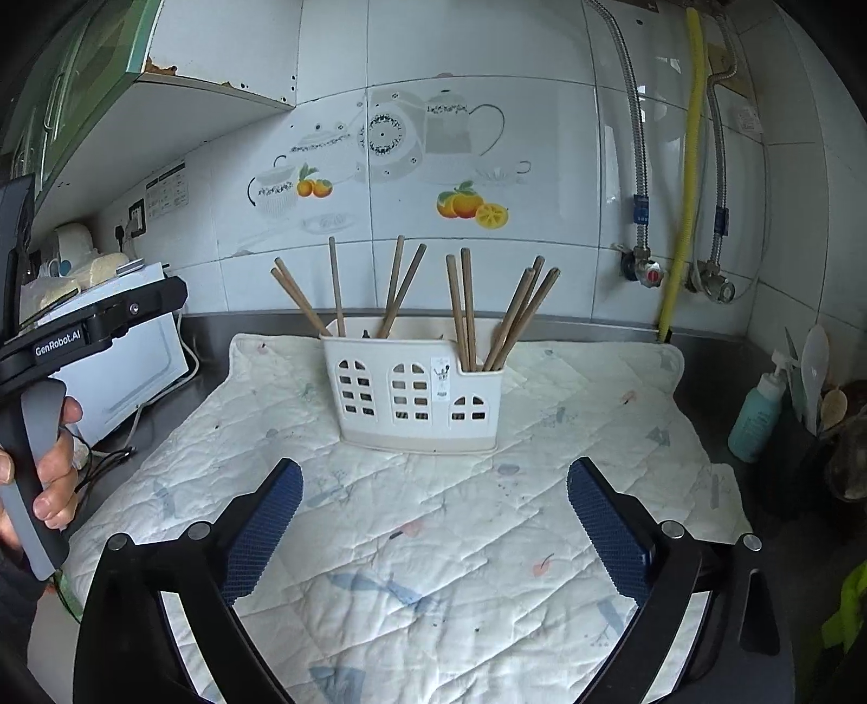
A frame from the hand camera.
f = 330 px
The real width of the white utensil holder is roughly 18.6 cm.
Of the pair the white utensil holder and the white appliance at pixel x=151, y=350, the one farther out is the white appliance.
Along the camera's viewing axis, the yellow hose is 40.3 cm out.
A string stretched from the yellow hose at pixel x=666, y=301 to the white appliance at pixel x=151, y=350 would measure 89.0 cm.
